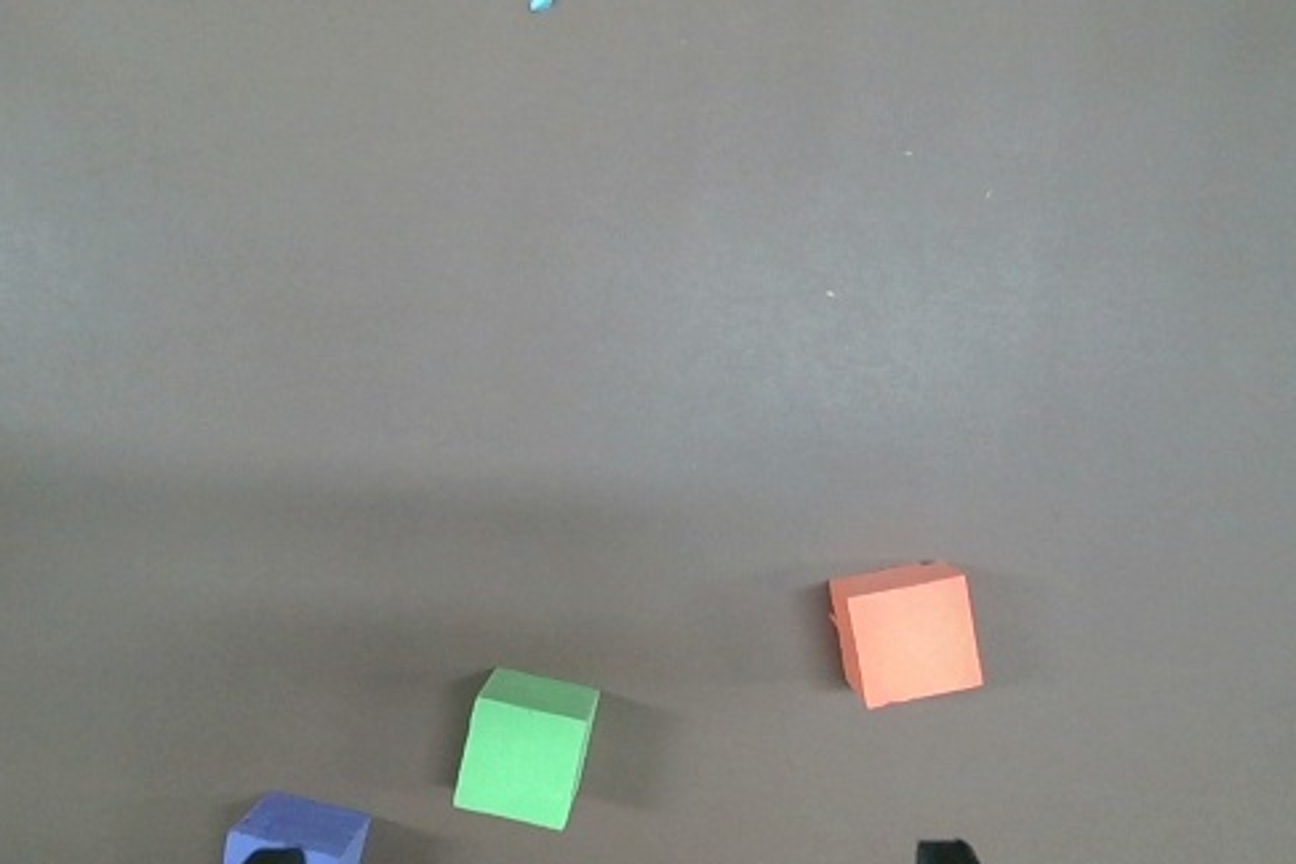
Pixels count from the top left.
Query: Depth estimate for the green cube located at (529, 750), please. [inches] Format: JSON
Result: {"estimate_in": 20.7}
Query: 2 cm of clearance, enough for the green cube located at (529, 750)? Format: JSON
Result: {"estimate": false}
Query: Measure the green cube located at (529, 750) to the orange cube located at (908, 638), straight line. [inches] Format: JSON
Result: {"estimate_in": 7.9}
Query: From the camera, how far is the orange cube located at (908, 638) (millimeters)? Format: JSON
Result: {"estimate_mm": 521}
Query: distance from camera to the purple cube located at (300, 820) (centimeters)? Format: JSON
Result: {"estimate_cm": 56.3}
